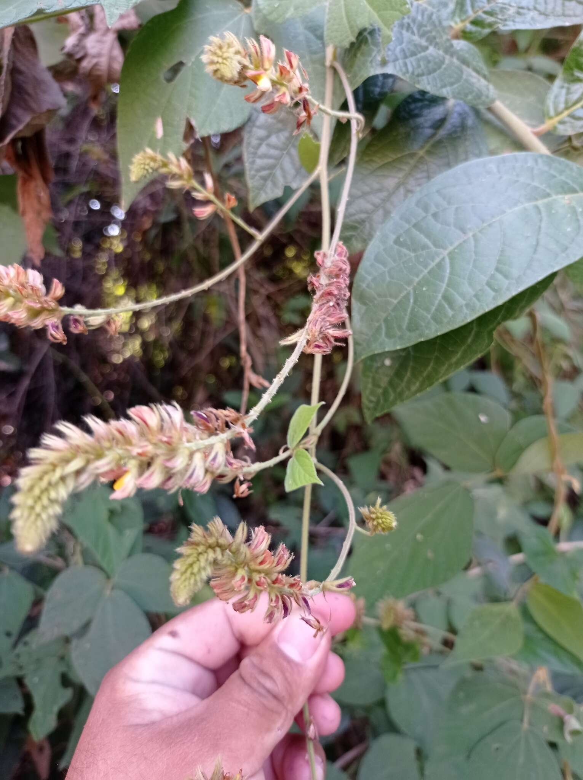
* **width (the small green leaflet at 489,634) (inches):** 1.0
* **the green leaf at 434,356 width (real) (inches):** 2.0
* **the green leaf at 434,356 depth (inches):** 9.0
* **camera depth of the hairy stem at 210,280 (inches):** 8.0
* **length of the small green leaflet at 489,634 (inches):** 1.7
